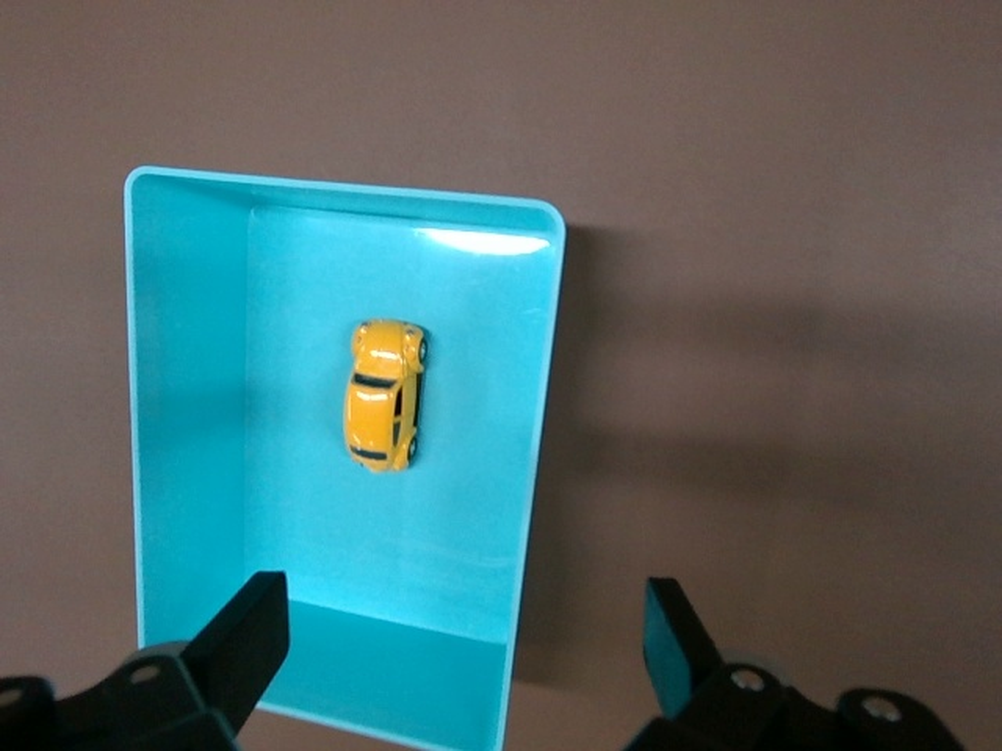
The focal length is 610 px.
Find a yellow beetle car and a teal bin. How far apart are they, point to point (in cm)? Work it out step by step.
Yellow beetle car: pixel (385, 395), depth ≈ 39.2 cm
Teal bin: pixel (165, 409), depth ≈ 38.1 cm
Offset across the image ≈ 13.8 cm
Depth offset = 39.2 - 38.1 = 1.1 cm
Distance = sqrt(offset across the image^2 + depth offset^2) = sqrt(13.8^2 + 1.1^2) = 13.8 cm
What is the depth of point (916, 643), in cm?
40.0
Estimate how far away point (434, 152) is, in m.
0.39
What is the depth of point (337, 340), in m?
0.43
